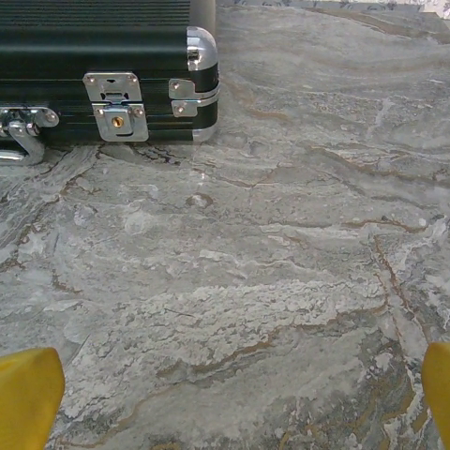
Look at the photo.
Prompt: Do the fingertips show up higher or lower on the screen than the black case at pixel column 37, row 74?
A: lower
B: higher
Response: A

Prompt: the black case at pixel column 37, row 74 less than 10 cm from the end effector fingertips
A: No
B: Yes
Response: A

